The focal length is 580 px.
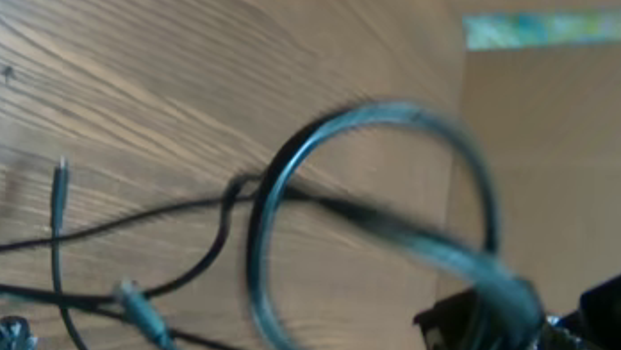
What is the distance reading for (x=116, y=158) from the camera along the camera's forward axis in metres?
0.414

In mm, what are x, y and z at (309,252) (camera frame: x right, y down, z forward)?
(-2, 86, 653)

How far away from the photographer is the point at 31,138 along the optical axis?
0.355 metres

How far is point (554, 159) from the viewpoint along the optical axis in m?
0.971

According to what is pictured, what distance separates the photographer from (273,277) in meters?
0.595

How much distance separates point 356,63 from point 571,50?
0.491m

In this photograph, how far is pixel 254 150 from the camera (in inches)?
21.70

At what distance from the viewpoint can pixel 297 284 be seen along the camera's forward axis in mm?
636

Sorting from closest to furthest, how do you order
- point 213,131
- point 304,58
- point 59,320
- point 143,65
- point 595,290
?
point 595,290 → point 59,320 → point 143,65 → point 213,131 → point 304,58

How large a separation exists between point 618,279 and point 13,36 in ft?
1.124

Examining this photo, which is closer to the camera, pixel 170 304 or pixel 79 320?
pixel 79 320

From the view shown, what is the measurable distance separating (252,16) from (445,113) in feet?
1.787

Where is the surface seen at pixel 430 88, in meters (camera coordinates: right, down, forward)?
(0.192, -0.139, 0.931)

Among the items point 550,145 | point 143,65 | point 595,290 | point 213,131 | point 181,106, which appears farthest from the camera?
point 550,145

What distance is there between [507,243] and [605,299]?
2.528 ft

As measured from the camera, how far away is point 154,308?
0.458 metres

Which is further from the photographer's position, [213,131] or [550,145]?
[550,145]

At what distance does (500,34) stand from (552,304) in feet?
1.580

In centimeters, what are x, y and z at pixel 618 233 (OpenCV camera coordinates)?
(46.8, 8.7, 89.9)

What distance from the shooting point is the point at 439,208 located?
1001 millimetres

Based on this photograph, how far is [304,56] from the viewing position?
24.08 inches

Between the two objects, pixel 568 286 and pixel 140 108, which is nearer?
pixel 140 108

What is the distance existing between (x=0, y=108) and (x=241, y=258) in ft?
0.882
